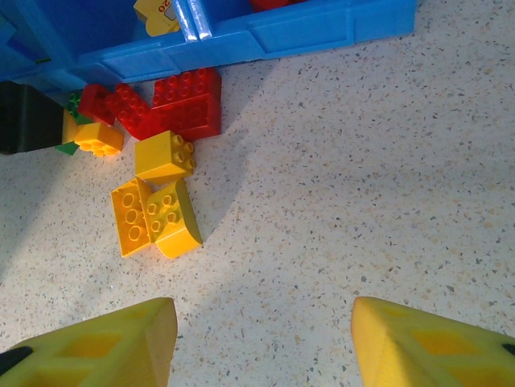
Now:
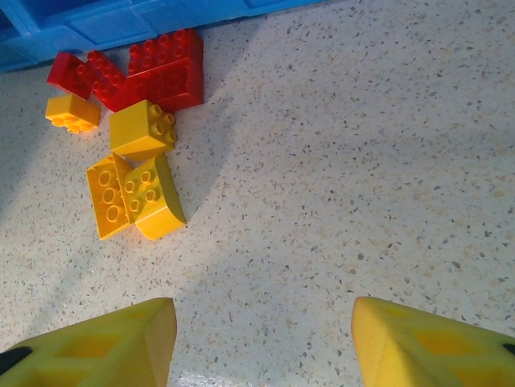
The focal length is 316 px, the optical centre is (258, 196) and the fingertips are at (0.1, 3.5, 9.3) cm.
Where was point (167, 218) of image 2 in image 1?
[185, 238]
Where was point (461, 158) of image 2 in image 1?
[454, 192]
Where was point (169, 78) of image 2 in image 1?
[190, 111]
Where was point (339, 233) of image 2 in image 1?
[344, 257]
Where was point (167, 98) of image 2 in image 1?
[188, 129]
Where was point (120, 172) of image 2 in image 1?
[142, 194]
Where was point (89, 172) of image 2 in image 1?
[114, 193]
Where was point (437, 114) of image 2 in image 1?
[433, 151]
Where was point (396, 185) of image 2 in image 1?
[396, 215]
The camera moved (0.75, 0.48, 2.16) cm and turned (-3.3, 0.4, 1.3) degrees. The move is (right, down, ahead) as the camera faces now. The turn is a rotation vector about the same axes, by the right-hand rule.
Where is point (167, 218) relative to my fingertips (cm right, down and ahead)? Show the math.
Match in image 1: (185, 238)
Lens distortion: small
Without the rotation = (185, 238) rotated by (3.3, -0.4, -1.3) degrees = (184, 221)
Shift in x = 184 - 167 = 17 px
Pixels from centre = 184 - 258 = -74 px
Depth = (focal length × move right - pixels from centre × move ahead) / shift = (316 × 0.75 - (-74) × 2.16) / 17 = (237 - (-159.84)) / 17 = 396.84 / 17 = 23.3 cm
Right of the camera = (x - centre x) × depth / focal length = (167 - 258) × 23.3 / 316 = -6.7 cm
Down from the camera = (y - centre y) × depth / focal length = (218 - 196) × 23.3 / 316 = 1.6 cm
Offset = (right, down, depth) - fingertips = (-6.7, 1.6, 23.3) - (0.1, 3.5, 9.3) = (-6.8, -1.9, 14.0) cm
Between the fingers? no
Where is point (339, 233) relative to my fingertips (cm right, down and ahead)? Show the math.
Match in image 1: (344, 257)
Lens distortion: small
Without the rotation = (344, 257) rotated by (3.3, -0.4, -1.3) degrees = (342, 236)
Shift in x = 342 - 339 = 3 px, too small to triangulate
Depth by eye ≈ 19.7 cm
Right of the camera = (x - centre x) × depth / focal length = (339 - 258) × 19.7 / 316 = 5.0 cm
Down from the camera = (y - centre y) × depth / focal length = (233 - 196) × 19.7 / 316 = 2.3 cm
Offset = (right, down, depth) - fingertips = (5.0, 2.3, 19.7) - (0.1, 3.5, 9.3) = (4.9, -1.2, 10.4) cm
Between the fingers? no
